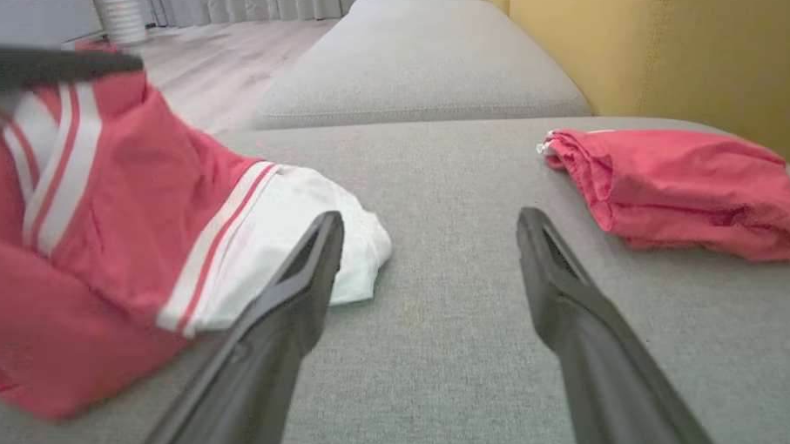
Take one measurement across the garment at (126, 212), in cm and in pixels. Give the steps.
Physical span ≈ 14.4 cm
Edge pixels: (75, 83), (180, 348)
Span in the image = √((180 - 75)² + (348 - 83)²) = 285 px
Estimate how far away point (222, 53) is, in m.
2.59
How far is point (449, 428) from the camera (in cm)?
18.7
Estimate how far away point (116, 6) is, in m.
2.77
